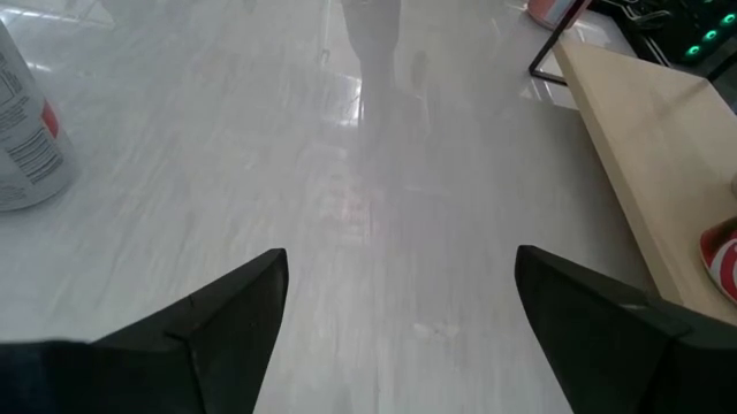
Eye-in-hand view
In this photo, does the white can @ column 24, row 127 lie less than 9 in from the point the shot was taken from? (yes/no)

yes

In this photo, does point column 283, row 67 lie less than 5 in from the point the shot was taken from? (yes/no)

no

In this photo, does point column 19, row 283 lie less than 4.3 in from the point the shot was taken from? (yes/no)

no

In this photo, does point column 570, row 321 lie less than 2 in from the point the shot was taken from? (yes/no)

no

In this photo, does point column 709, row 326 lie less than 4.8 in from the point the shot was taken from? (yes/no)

yes

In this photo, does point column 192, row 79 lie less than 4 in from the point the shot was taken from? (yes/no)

no

